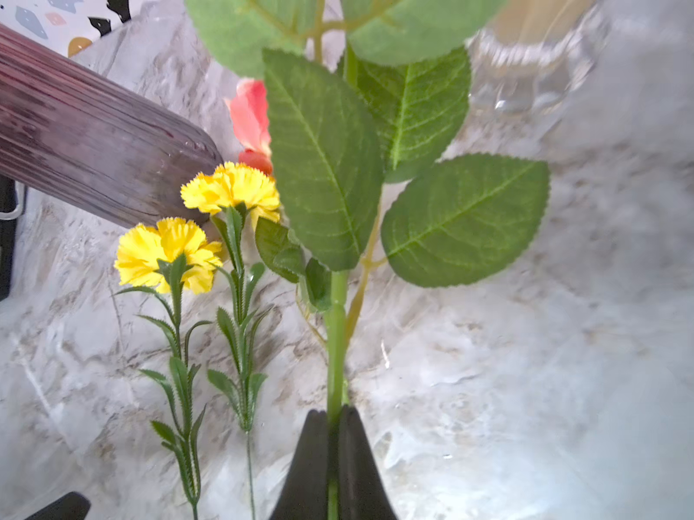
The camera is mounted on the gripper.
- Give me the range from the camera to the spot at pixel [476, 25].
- 6.5 cm
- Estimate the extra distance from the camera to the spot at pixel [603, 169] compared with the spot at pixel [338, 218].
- 10.4 cm
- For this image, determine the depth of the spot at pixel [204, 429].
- 24.2 cm
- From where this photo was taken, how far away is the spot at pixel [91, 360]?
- 29.3 cm
